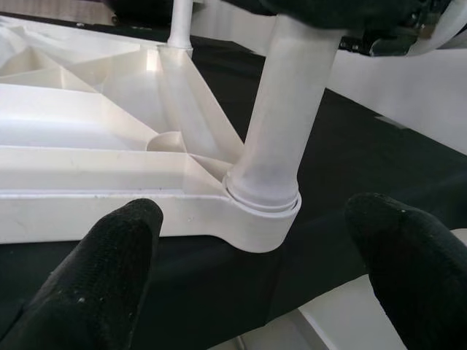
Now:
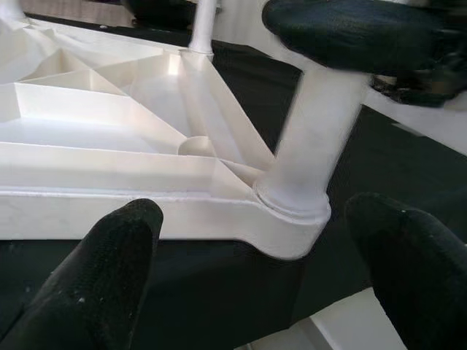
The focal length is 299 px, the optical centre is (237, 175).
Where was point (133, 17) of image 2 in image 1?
[114, 15]
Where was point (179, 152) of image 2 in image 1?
[148, 148]
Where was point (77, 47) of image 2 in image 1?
[50, 45]
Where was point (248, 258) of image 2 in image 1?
[221, 254]
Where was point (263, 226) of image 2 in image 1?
[234, 221]
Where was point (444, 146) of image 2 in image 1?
[424, 137]
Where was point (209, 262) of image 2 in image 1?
[179, 260]
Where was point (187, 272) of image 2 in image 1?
[156, 271]
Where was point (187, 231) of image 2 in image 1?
hidden
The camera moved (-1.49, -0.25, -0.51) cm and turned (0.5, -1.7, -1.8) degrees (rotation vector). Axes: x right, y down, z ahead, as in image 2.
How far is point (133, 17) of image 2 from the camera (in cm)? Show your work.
Match in image 1: (114, 15)
Lens distortion: small
Corrected for the turn = (114, 15) rotated by (-0.5, 1.7, 1.8) degrees = (130, 17)
Disparity in x = 130 - 133 = -3 px, too small to triangulate
Depth ≈ 108.9 cm
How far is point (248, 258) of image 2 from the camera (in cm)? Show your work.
Match in image 1: (221, 254)
Lens distortion: small
Corrected for the turn = (221, 254) rotated by (-0.5, 1.7, 1.8) degrees = (227, 256)
Disparity in x = 227 - 248 = -21 px
Pixels from centre = 227 - 237 = -10 px
Depth = (focal length · move right - pixels from centre · move ahead) / disparity = (299 · (-1.49) - (-10) · (-0.51)) / (-21) = (-445.51 - 5.1) / (-21) = -450.61 / (-21) = 21.5 cm
